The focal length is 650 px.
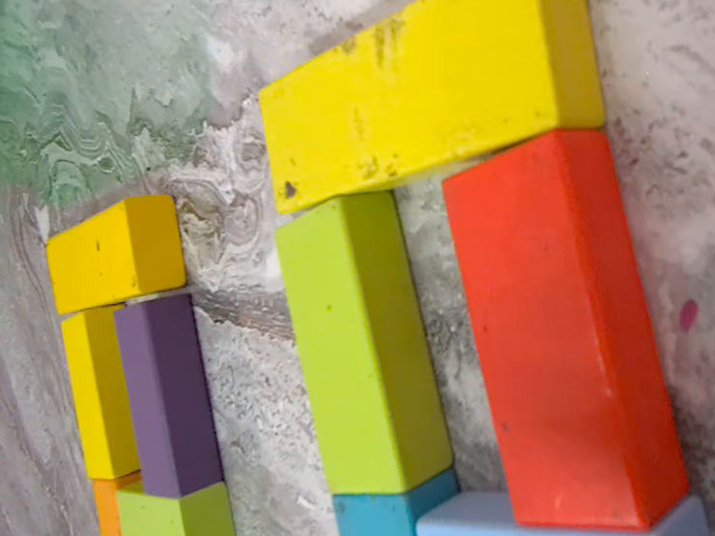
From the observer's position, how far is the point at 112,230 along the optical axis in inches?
10.21

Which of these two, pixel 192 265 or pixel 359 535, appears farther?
pixel 192 265

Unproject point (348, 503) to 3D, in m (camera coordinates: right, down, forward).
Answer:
(0.000, 0.050, 0.162)

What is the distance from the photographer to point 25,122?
0.383 meters

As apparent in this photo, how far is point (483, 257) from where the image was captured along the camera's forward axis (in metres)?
0.114

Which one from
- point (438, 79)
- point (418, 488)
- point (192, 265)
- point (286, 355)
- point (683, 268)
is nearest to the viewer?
point (683, 268)

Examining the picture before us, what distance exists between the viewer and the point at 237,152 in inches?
8.45

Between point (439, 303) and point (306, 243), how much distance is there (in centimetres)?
3.4

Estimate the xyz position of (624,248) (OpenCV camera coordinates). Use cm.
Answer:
(4.4, -0.3, 10.2)

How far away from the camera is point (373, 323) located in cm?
14.7

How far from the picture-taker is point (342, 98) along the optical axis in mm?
143

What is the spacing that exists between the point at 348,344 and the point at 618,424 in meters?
0.070

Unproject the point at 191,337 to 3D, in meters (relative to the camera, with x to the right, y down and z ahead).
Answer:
(-0.051, 0.021, 0.252)

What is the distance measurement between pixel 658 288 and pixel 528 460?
0.036 meters

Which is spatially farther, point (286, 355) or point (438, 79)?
point (286, 355)

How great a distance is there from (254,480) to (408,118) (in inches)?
5.71

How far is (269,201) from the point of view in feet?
0.669

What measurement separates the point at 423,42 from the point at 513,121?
26 millimetres

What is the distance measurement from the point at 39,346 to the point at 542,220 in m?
0.367

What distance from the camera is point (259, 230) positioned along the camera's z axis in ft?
0.689

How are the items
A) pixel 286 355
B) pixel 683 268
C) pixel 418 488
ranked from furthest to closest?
pixel 286 355, pixel 418 488, pixel 683 268

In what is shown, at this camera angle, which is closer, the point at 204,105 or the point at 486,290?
the point at 486,290

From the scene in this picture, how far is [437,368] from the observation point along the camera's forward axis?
0.153 m
